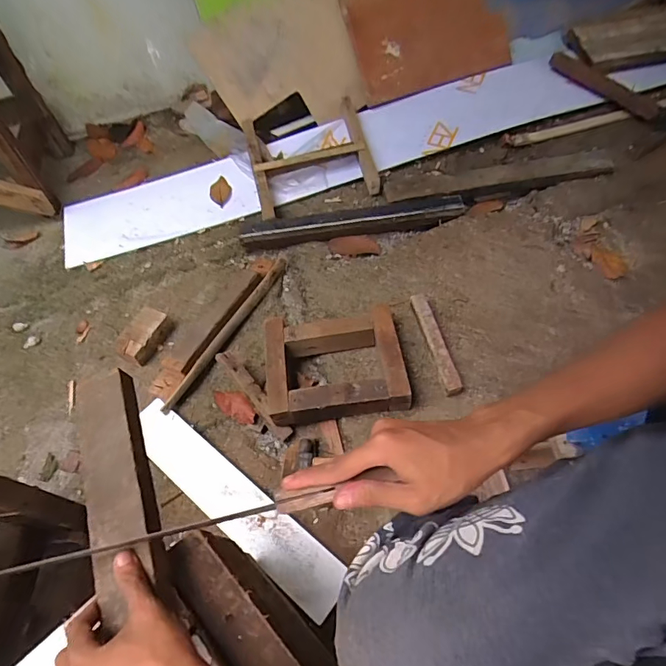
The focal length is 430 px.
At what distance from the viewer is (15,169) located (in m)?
1.088

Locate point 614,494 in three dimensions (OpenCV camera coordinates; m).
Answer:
(0.199, 0.114, 0.307)

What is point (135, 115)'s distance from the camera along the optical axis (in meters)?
1.440

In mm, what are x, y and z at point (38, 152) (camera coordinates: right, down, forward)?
(-872, -534, 1284)

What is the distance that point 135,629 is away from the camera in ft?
1.014

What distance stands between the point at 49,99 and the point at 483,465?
165.8 centimetres

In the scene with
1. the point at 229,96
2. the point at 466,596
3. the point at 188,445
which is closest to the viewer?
the point at 466,596

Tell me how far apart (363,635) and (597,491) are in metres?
0.191

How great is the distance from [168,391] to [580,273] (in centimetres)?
89.5

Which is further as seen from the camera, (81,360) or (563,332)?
(81,360)

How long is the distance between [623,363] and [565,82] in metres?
1.201

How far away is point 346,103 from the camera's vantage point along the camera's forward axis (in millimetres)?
1273

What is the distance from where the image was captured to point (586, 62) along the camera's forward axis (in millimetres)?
1175

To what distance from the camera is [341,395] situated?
2.544ft

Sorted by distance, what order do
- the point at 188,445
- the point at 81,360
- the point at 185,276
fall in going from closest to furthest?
the point at 188,445
the point at 81,360
the point at 185,276

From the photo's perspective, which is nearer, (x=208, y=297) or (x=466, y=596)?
(x=466, y=596)

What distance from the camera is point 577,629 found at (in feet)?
0.844

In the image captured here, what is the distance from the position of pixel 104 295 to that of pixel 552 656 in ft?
3.546

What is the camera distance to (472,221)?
3.403 ft

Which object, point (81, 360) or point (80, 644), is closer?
point (80, 644)

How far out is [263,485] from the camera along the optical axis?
76.9cm

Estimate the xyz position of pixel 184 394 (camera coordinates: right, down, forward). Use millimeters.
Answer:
(-302, 125, 878)

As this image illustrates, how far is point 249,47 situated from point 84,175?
2.030 feet
